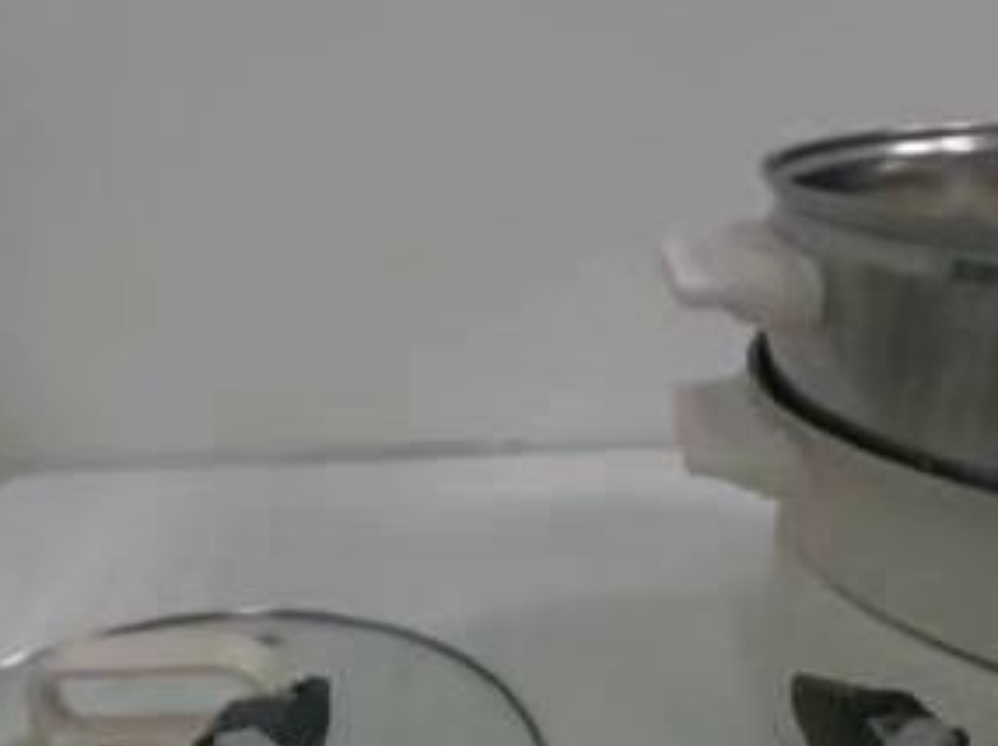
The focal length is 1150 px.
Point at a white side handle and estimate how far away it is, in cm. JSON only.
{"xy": [740, 271], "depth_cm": 36.4}
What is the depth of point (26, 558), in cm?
63.2
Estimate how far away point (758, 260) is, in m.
0.364
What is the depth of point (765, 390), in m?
0.396
